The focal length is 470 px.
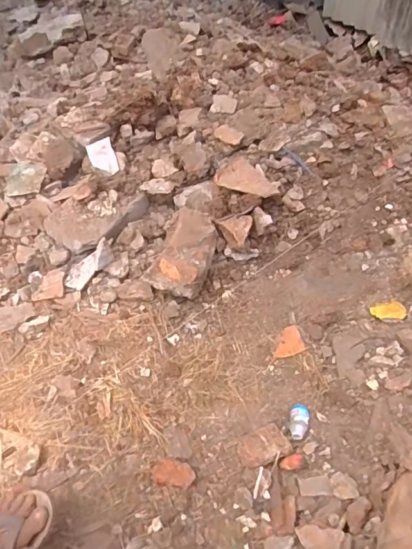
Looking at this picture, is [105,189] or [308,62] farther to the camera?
[308,62]

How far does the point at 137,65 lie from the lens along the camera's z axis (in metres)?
1.872

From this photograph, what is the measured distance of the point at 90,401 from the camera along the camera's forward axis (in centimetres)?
115.3

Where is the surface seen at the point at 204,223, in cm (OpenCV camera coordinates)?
(-0.5, -14.9, 136.8)

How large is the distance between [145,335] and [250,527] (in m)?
0.535

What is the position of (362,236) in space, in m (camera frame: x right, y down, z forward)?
(0.496, -0.120, 1.496)

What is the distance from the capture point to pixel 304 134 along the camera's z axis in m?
1.536

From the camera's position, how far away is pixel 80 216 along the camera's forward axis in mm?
1451

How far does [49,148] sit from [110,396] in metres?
0.967

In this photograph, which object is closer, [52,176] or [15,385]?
[15,385]

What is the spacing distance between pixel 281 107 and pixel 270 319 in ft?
2.419

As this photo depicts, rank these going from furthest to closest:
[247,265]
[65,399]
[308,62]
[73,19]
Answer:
[308,62], [73,19], [247,265], [65,399]

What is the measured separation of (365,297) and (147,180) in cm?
75.6

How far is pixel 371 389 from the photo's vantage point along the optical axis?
1.121 metres

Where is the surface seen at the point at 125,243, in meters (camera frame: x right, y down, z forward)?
(-0.245, -0.094, 1.435)

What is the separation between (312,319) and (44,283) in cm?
76.9

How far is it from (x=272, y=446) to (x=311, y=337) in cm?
35.3

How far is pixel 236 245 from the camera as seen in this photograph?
4.482 feet

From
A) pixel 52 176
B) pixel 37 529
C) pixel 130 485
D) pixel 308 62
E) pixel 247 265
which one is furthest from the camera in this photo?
pixel 308 62

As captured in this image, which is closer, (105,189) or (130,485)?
(130,485)

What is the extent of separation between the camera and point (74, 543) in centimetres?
95.9

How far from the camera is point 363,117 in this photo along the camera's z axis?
1.611 metres

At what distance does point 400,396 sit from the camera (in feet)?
3.441
